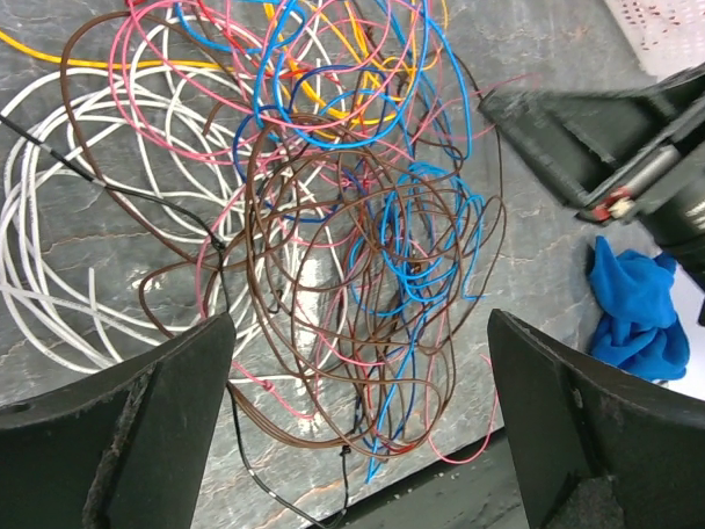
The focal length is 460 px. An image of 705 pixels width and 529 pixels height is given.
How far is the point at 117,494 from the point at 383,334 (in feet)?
0.669

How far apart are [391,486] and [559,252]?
276mm

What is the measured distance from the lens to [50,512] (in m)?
0.066

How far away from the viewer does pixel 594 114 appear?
238mm

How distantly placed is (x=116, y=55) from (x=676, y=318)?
27.43 inches

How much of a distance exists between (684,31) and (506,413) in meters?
0.557

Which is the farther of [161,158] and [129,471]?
[161,158]

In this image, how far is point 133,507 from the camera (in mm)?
87

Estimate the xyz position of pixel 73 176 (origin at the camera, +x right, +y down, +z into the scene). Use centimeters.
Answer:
(-10.4, -3.3, 17.2)

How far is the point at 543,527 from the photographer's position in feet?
0.339

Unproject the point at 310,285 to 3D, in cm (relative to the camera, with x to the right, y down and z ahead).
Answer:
(-2.2, 1.1, 24.2)

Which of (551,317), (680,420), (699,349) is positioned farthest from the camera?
(699,349)

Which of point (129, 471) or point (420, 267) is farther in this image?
point (420, 267)

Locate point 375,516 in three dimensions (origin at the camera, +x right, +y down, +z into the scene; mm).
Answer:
(14, 155, 276)

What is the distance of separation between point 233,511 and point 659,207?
0.885 ft

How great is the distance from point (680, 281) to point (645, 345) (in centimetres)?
22.7

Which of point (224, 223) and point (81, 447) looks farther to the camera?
point (224, 223)

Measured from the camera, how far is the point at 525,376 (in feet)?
0.374

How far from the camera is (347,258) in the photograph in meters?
0.257

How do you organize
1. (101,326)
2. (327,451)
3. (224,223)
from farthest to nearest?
1. (327,451)
2. (224,223)
3. (101,326)

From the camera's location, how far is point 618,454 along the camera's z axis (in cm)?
7.2

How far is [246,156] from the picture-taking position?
0.700 feet

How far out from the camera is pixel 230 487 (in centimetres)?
21.5
